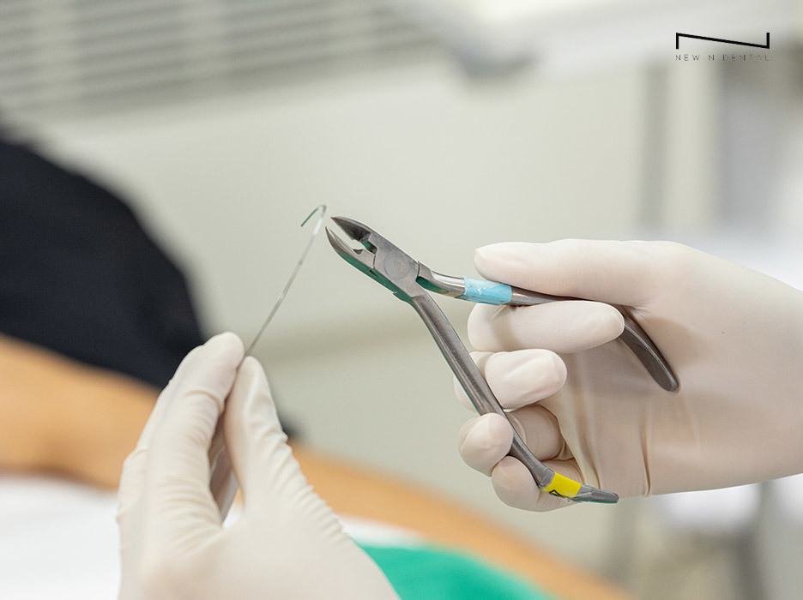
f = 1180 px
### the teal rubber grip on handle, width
approx. 7 mm

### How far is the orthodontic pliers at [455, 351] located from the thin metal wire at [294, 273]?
approx. 73 mm

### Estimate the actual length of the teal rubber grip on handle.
approx. 15 mm

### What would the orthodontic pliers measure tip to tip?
approx. 130 mm

